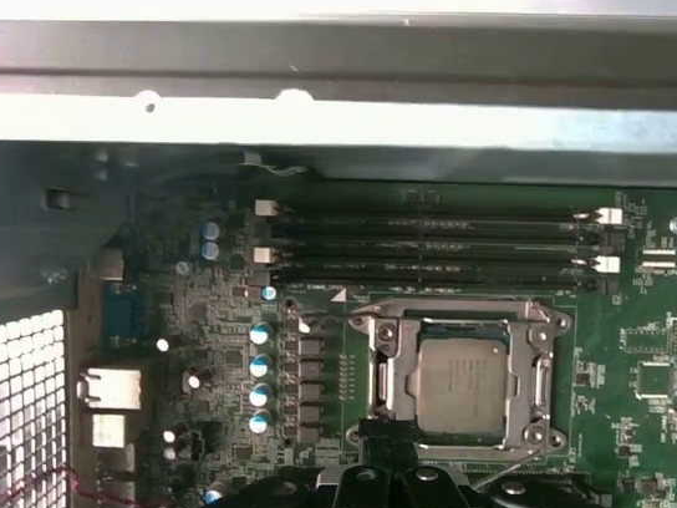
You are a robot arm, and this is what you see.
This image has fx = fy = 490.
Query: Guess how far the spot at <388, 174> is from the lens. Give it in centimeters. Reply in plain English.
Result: From the lens, the spot at <388, 174> is about 21.6 cm away.
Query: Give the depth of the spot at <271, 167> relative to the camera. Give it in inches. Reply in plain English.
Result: Seen from the camera, the spot at <271, 167> lies at a depth of 8.1 in.
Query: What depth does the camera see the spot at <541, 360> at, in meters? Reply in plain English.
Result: From the lens, the spot at <541, 360> is about 0.222 m away.
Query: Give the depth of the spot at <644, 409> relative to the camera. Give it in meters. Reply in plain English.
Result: The distance from the camera to the spot at <644, 409> is 0.227 m.
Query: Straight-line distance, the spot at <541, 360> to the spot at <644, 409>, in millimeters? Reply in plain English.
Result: In the real scene, the spot at <541, 360> and the spot at <644, 409> are separated by 58 mm, point to point.
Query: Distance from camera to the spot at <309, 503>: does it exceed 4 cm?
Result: Yes.
